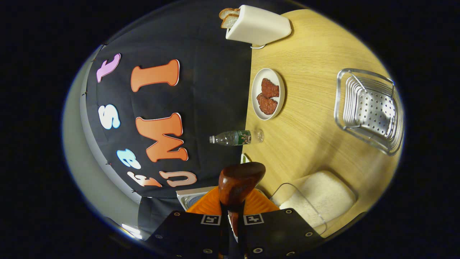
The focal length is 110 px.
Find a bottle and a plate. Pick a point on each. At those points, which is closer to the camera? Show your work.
Bottle: at (235, 137), depth ≈ 41.4 cm
Plate: at (267, 74), depth ≈ 34.0 cm
Comparison: 34.0 < 41.4
Closer: plate
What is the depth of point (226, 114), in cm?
62.1
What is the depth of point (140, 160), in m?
0.614
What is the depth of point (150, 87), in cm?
44.9
